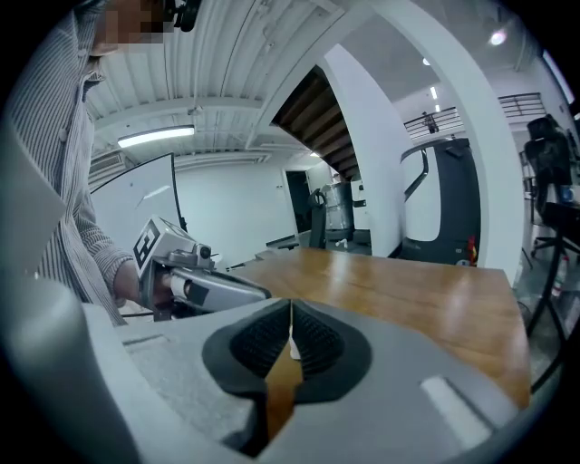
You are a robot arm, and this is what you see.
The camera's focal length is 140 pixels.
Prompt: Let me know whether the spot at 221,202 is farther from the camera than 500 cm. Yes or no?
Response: no

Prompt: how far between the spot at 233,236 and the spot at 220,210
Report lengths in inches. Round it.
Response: 26

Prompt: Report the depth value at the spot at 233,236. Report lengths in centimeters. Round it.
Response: 305

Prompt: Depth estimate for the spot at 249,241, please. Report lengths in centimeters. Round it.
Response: 323

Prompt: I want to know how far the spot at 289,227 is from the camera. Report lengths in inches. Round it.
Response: 148

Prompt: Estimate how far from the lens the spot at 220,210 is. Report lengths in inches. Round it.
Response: 115

